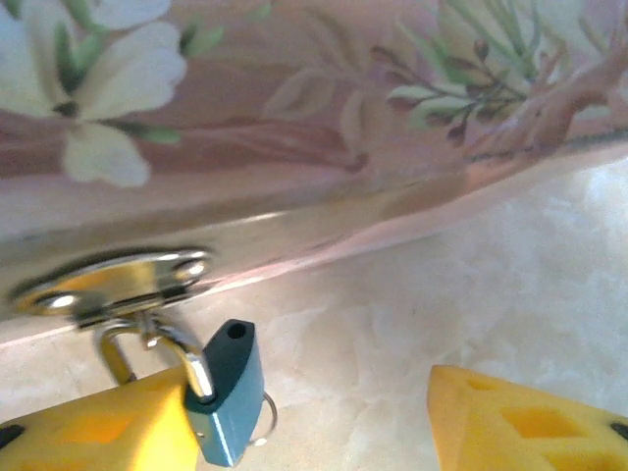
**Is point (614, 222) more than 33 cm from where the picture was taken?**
no

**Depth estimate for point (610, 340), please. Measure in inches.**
Around 6.8 in.

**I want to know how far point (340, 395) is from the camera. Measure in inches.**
Roughly 5.0 in from the viewpoint.

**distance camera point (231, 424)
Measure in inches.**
Approximately 3.3 in.

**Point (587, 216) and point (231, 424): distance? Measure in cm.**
Around 19.4 cm.

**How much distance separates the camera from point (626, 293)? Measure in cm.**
I'd estimate 18.4 cm.

